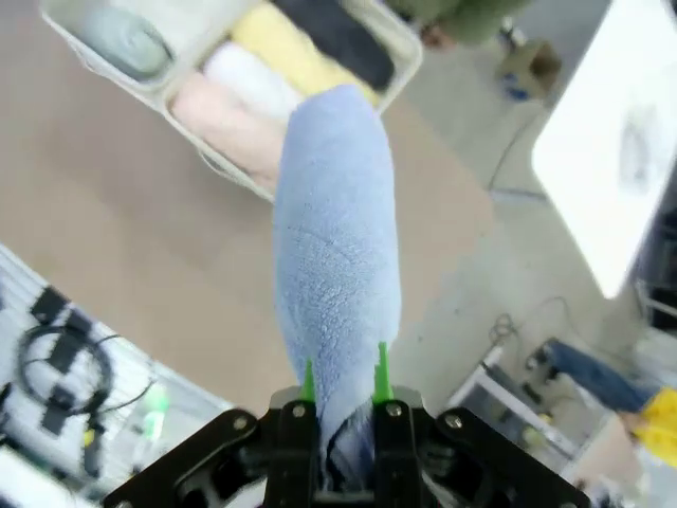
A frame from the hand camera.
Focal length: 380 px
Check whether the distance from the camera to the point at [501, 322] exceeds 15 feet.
No
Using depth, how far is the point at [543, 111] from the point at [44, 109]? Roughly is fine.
Approximately 7 feet
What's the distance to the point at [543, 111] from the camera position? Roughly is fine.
Approximately 6 feet
